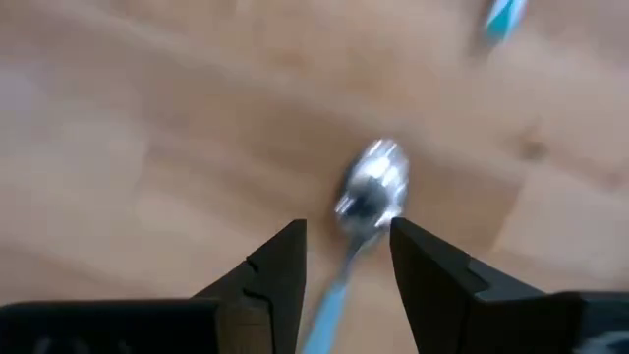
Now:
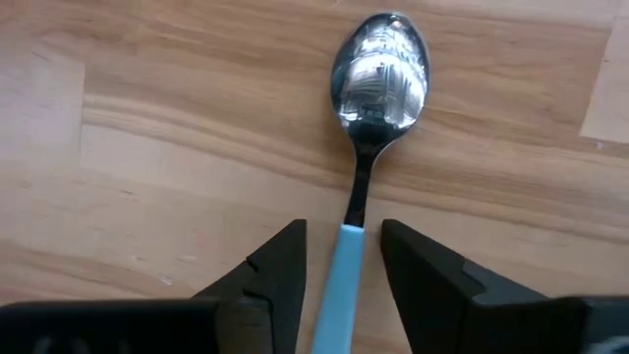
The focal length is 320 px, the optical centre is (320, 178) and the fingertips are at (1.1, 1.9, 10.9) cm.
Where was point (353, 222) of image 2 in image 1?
[339, 281]
